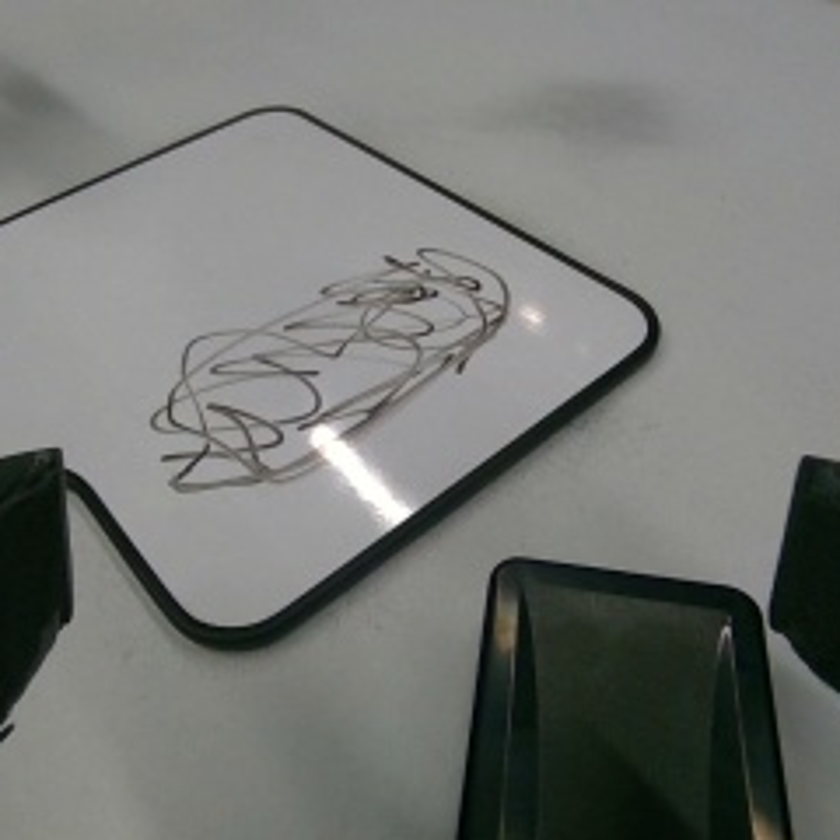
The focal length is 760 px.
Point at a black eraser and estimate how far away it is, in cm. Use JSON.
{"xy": [624, 712], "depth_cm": 12.7}
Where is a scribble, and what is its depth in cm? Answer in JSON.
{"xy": [330, 369], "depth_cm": 21.8}
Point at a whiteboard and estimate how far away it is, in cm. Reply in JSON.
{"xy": [127, 299], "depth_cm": 25.0}
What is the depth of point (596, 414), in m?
0.203
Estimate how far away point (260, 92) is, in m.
0.347
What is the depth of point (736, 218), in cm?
25.5
